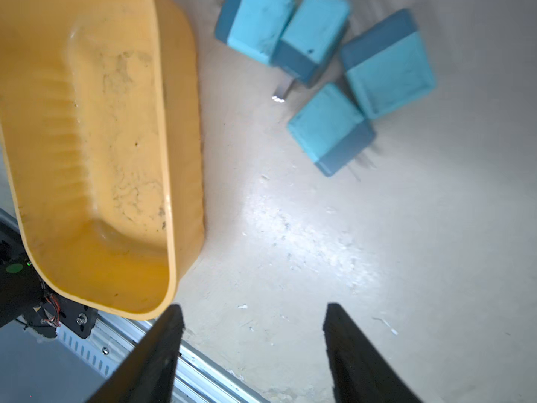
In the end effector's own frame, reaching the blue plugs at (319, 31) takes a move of 3.5 centimeters right, 9.3 centimeters up and 9.6 centimeters forward.
